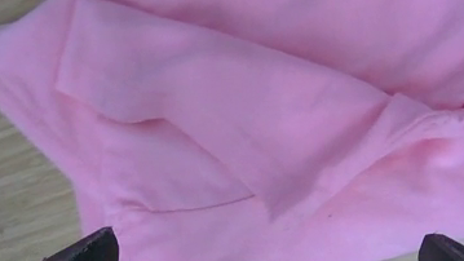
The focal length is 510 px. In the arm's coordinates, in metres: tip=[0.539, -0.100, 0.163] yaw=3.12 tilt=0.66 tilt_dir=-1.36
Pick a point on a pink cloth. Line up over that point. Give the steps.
Pink cloth: pixel (388, 56)
Going straight down, the gripper lands at: (313, 164)
Error right in the image ≈ 0.036 m
Error up in the image ≈ 0.053 m
Image right, in the arm's axes = (cos(yaw), sin(yaw)) = (cos(3.12), sin(3.12)) = (-1.000, 0.022)
Image up, in the arm's axes = (-sin(yaw), cos(yaw)) = (-0.022, -1.000)
Move = error right × image right + error up × image up = 0.036 × (-1.000, 0.022) + 0.053 × (-0.022, -1.000) = (-0.037, -0.052) m
Target = tip + move = (0.539, -0.100) + (-0.037, -0.052) = (0.502, -0.152) m
Distance to move = √((-0.037)² + (-0.052)²) = 0.064 m
Lined up to begin with (within 0.02 m)? 0.064 ≥ 0.02, so no
